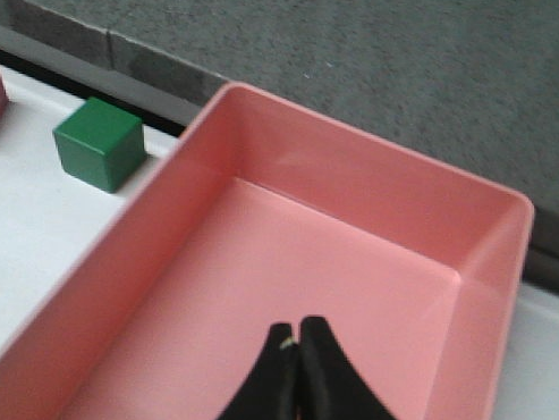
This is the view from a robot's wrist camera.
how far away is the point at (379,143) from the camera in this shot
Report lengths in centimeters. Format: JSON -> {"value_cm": 38.5}
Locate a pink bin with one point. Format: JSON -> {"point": [332, 194]}
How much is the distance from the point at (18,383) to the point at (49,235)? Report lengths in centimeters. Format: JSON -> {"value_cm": 16.1}
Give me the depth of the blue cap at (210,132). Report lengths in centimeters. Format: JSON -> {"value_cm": null}
